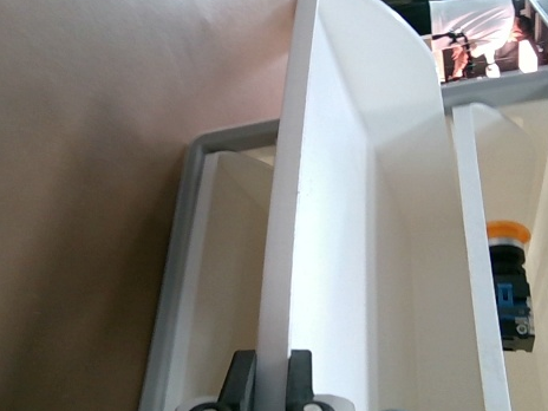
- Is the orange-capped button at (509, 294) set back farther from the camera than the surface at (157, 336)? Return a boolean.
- false
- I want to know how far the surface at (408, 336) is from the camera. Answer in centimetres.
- 32.9 centimetres
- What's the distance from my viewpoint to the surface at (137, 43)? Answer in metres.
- 0.337 metres
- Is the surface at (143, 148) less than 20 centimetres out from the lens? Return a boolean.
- false
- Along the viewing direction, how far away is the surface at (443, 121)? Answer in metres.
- 0.311 metres
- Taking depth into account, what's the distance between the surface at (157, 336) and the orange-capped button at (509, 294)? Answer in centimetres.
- 23.1 centimetres
